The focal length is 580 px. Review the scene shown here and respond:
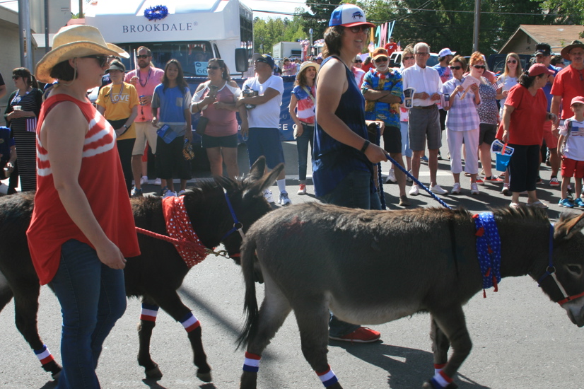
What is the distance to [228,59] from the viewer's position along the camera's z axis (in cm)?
1340

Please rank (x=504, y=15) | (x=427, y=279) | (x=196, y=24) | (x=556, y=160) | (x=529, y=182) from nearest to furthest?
(x=427, y=279)
(x=529, y=182)
(x=556, y=160)
(x=196, y=24)
(x=504, y=15)

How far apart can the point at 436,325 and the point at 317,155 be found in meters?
1.44

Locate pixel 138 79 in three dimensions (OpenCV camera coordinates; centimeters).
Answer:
(-251, -187, 962)

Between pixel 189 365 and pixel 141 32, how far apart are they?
34.5 feet

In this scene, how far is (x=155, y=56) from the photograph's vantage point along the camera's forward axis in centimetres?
1331

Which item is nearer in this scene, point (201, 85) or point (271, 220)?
point (271, 220)

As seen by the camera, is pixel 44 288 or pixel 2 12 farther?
pixel 2 12

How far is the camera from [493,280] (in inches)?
128

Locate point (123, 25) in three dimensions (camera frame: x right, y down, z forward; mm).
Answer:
(-3698, -3713, 12974)

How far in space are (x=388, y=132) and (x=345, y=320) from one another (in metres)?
5.16

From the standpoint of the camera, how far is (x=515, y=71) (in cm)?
1037

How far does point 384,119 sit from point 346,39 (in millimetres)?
4177

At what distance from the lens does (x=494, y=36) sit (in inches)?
2019

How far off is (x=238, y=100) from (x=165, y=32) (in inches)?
211

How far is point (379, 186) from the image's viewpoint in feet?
14.9

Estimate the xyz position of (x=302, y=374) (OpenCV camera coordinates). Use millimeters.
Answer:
(72, 1171, 3767)

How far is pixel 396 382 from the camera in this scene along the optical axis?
3.65 m

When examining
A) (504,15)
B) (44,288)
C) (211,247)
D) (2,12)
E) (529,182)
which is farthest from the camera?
(504,15)

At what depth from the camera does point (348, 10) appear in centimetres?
390

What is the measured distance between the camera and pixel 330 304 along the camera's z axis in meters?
3.23

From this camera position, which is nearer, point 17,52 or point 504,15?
point 17,52

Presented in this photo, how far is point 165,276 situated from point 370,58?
997cm
